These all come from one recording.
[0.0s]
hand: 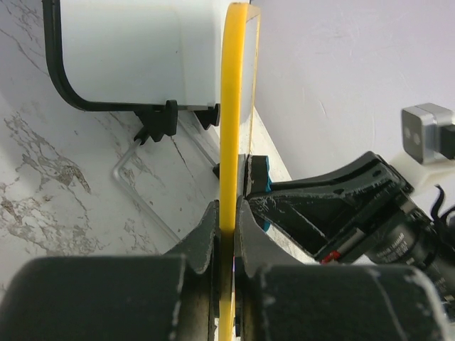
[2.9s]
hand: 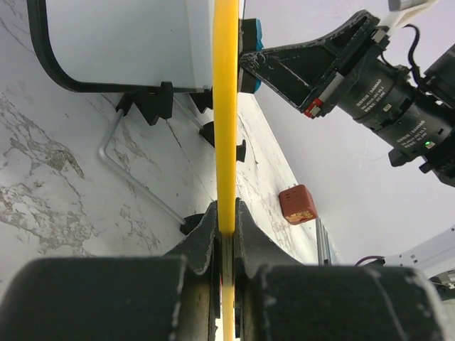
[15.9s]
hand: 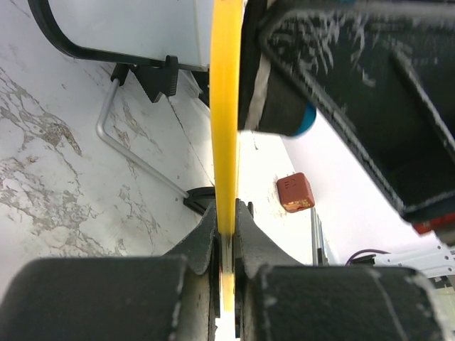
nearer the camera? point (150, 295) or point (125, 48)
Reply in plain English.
point (150, 295)

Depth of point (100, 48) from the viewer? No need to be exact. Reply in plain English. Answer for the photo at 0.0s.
It's 0.16 m away.

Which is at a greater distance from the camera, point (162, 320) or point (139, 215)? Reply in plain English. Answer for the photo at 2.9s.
Point (139, 215) is the more distant one.

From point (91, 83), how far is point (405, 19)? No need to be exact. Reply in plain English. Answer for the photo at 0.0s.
Close to 0.79 m.

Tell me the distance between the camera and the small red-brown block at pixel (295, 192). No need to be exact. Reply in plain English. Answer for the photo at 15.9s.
Roughly 0.54 m from the viewpoint.

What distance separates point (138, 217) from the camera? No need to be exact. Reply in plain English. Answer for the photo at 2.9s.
The depth is 0.21 m.

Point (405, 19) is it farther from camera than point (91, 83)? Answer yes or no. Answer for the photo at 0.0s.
Yes

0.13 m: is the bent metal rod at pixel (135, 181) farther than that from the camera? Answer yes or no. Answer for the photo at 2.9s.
Yes

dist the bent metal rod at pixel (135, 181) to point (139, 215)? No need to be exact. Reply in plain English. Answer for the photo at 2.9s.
My estimate is 0.03 m.

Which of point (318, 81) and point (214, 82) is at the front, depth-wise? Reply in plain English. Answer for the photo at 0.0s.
Point (214, 82) sits closer.

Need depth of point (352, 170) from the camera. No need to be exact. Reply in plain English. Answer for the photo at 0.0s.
Looks like 0.25 m.

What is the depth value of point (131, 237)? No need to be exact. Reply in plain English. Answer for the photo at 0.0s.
Its depth is about 0.20 m.

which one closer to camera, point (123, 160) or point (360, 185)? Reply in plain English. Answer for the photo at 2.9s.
Point (123, 160), by the look of it.

